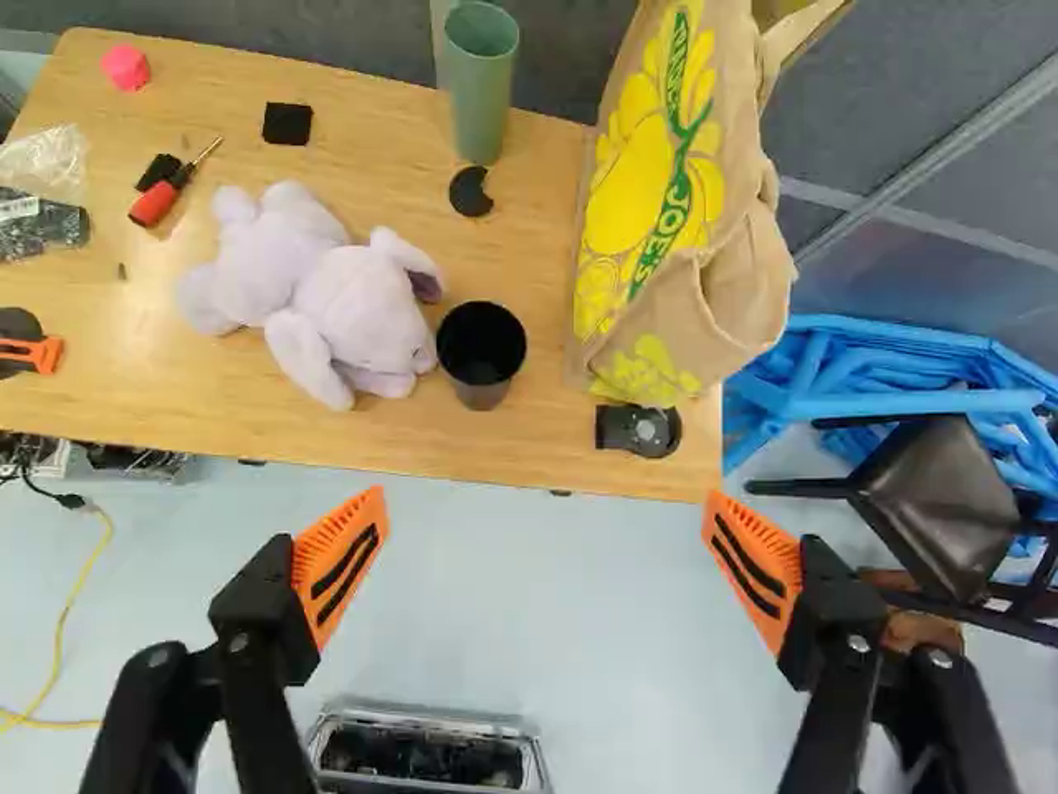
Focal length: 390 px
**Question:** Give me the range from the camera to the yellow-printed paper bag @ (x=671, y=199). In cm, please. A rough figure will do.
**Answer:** 41 cm

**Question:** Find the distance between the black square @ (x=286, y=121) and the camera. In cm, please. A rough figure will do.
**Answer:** 56 cm

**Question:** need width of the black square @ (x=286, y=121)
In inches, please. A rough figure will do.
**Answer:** 3 in

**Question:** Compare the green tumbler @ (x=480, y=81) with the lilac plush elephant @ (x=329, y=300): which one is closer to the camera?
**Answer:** The lilac plush elephant

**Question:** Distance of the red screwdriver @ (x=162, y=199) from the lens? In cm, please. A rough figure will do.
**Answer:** 50 cm

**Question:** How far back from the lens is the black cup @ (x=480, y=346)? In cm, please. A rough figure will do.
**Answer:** 49 cm

